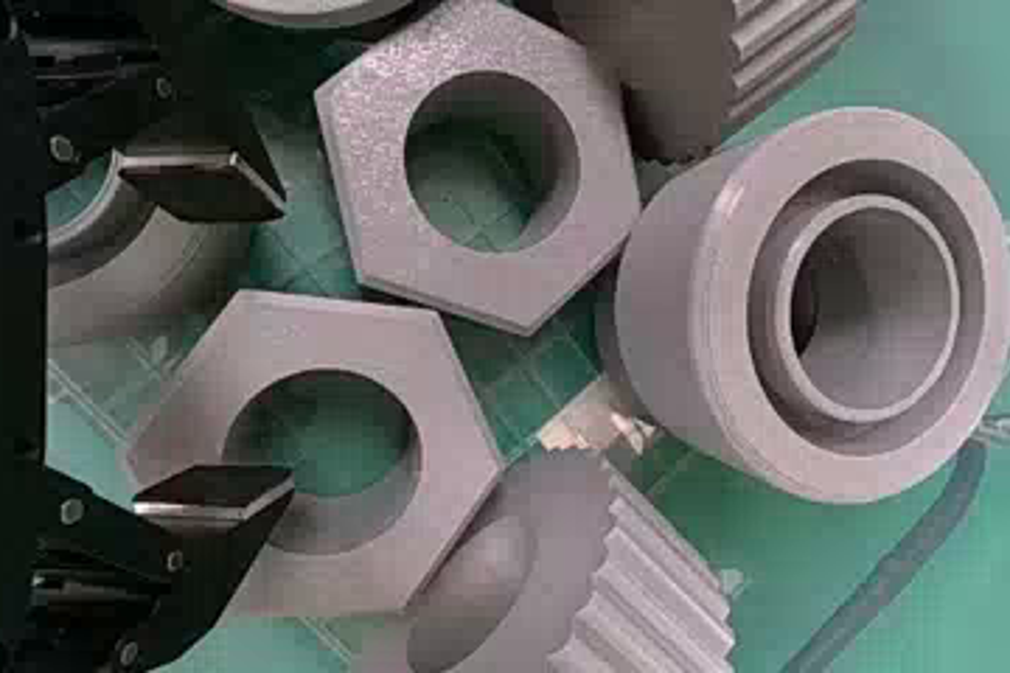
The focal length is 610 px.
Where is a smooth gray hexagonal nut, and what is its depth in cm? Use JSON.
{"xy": [489, 91], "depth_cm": 20.5}
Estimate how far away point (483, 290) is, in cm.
19.1
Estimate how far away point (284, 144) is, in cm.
21.5
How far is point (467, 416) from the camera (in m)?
0.20
